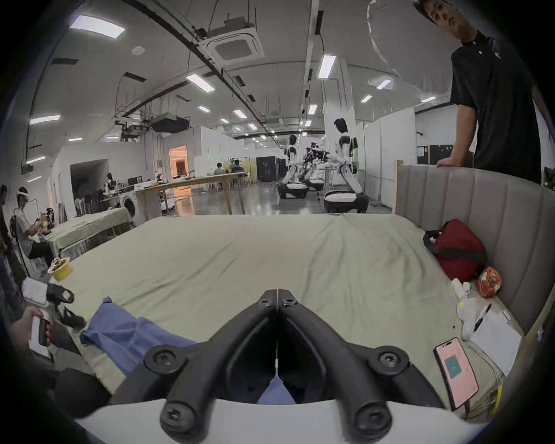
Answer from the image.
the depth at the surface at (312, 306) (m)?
It's 0.345 metres away.

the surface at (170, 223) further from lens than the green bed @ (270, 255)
Yep.

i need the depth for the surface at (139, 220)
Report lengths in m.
That's 2.164 metres.

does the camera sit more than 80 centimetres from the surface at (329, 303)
Nope.

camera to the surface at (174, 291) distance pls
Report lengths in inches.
It's about 15.4 inches away.

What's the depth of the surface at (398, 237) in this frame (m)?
Close to 0.620 metres.

